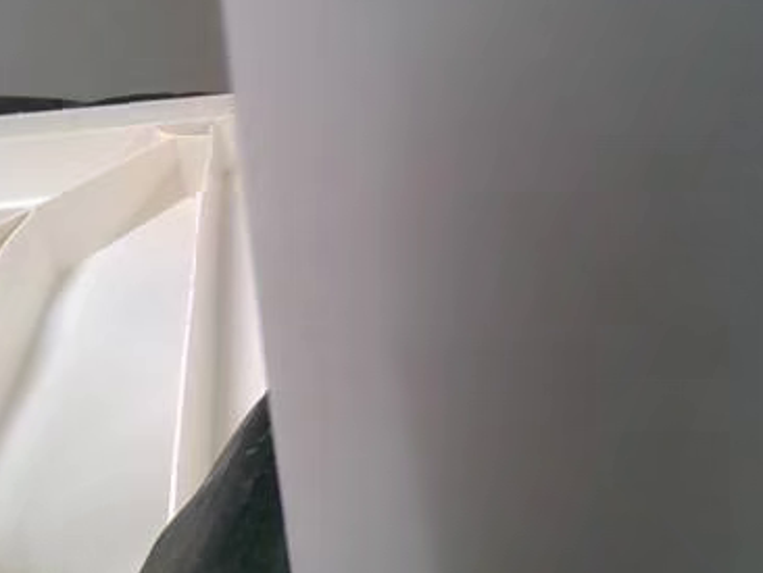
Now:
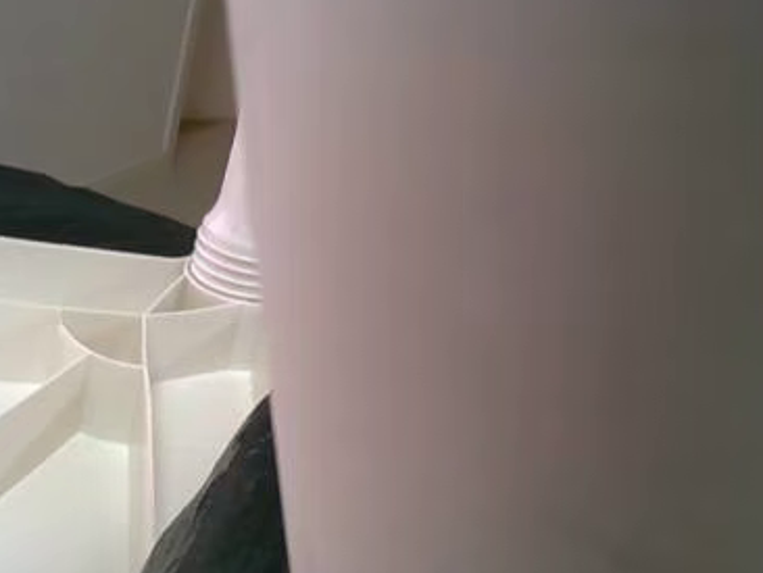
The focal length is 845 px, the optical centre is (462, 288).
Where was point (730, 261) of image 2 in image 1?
out of view
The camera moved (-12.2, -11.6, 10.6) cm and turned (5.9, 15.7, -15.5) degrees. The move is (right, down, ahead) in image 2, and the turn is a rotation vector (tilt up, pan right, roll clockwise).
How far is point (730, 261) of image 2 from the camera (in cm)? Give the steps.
Match in image 1: out of view, so can't triangulate
Estimated depth: about 4.8 cm
